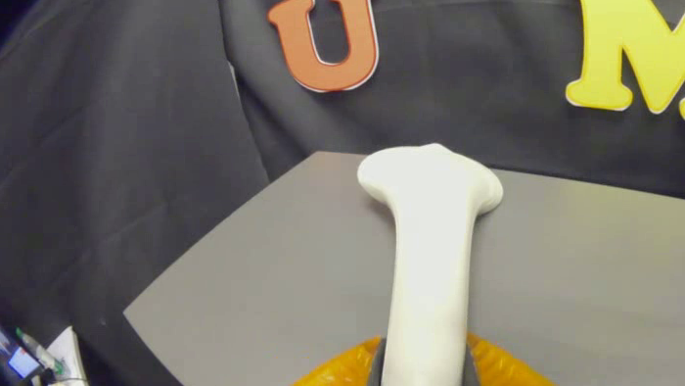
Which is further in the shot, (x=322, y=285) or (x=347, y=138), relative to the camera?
(x=347, y=138)

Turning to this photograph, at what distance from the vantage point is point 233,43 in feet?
2.191

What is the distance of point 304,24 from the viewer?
22.52 inches

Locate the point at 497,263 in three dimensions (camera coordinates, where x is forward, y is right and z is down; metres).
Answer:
(0.181, 0.098, 0.052)

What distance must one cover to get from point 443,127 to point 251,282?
0.480 meters

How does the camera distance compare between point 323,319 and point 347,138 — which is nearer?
point 323,319

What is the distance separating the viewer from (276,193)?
13.04 inches

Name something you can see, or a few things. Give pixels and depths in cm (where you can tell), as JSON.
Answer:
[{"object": "ribbed orange garment", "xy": [522, 381], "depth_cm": 7.8}, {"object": "garment steamer", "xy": [427, 298]}]

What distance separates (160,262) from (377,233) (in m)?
0.734

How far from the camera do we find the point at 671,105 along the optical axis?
27.0 centimetres

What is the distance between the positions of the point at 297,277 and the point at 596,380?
0.196m

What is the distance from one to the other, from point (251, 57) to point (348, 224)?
2.068ft

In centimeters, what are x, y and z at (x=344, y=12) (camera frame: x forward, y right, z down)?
(51.0, -2.4, -39.5)

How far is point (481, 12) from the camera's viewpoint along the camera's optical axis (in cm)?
38.8

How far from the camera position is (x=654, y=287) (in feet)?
0.377

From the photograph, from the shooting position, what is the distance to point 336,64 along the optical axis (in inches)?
23.37

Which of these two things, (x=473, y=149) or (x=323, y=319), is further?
(x=473, y=149)

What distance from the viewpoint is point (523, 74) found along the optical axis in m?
0.416
